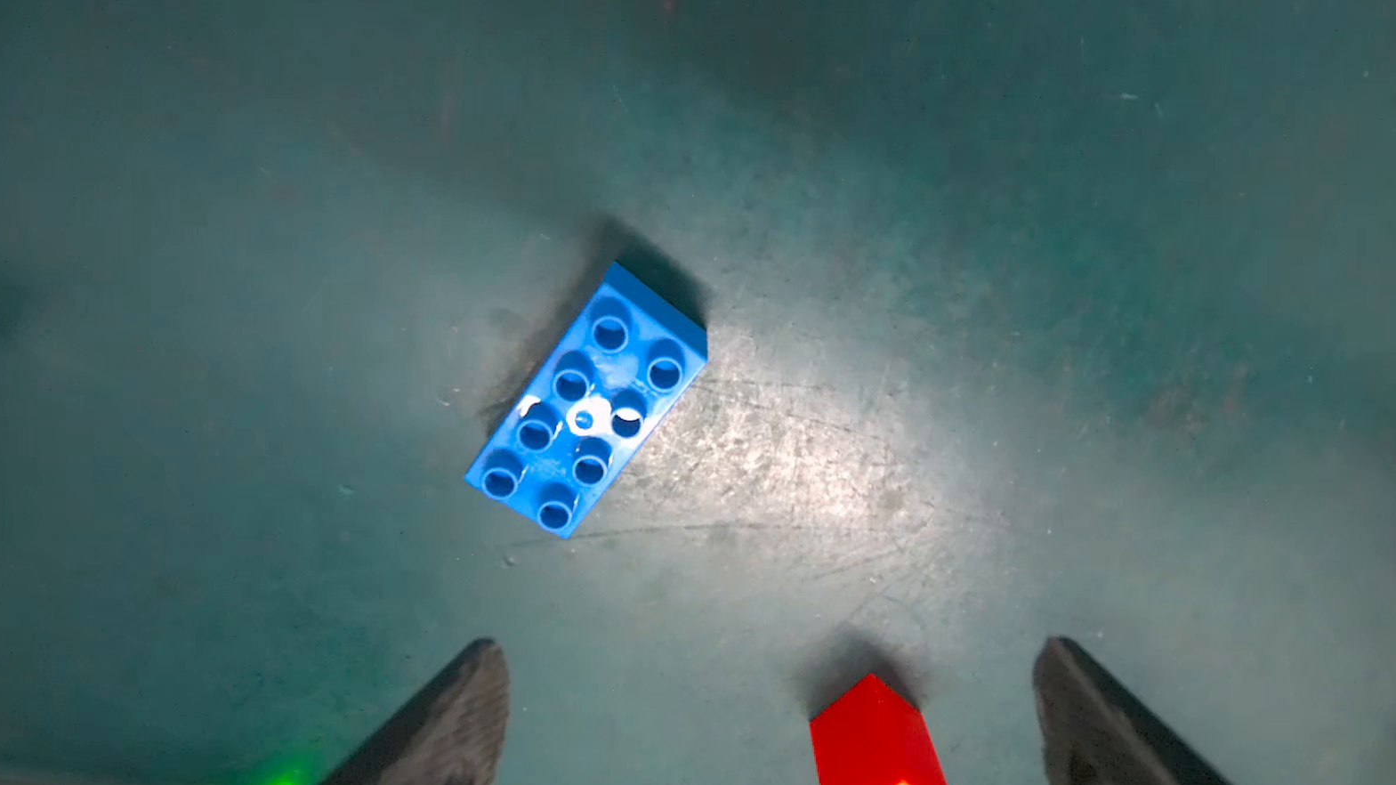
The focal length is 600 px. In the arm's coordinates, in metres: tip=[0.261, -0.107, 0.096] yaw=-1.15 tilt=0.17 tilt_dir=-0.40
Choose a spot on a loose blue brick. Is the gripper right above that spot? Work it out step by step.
Loose blue brick: pixel (588, 396)
Spot straight below the gripper: (735, 424)
Error right in the image: about -0.037 m
Error up in the image: about 0.020 m
Image right, in the arm's axes = (cos(yaw), sin(yaw)) = (cos(-1.15), sin(-1.15)) = (0.408, -0.913)
Image up, in the arm's axes = (-sin(yaw), cos(yaw)) = (0.913, 0.408)
Move = error right * image right + error up * image up = -0.037 * (0.408, -0.913) + 0.020 * (0.913, 0.408) = (0.003, 0.042) m
Goal = tip + move = (0.261, -0.107) + (0.003, 0.042) = (0.264, -0.065) m
Distance to move = sqrt(0.003^2 + 0.042^2) = 0.042 m
Lined up (within 0.02 m)? 0.042 >= 0.02, so no
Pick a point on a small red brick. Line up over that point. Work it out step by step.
Small red brick: pixel (886, 774)
Spot straight below the gripper: (735, 424)
Error right in the image: about 0.042 m
Error up in the image: about -0.102 m
Image right, in the arm's axes = (cos(yaw), sin(yaw)) = (cos(-1.15), sin(-1.15)) = (0.408, -0.913)
Image up, in the arm's axes = (-sin(yaw), cos(yaw)) = (0.913, 0.408)
Move = error right * image right + error up * image up = 0.042 * (0.408, -0.913) + (-0.102) * (0.913, 0.408) = (-0.076, -0.080) m
Goal = tip + move = (0.261, -0.107) + (-0.076, -0.080) = (0.185, -0.187) m
Distance to move = sqrt((-0.076)^2 + (-0.080)^2) = 0.110 m
Lined up to begin with (within 0.02 m)? 0.110 >= 0.02, so no
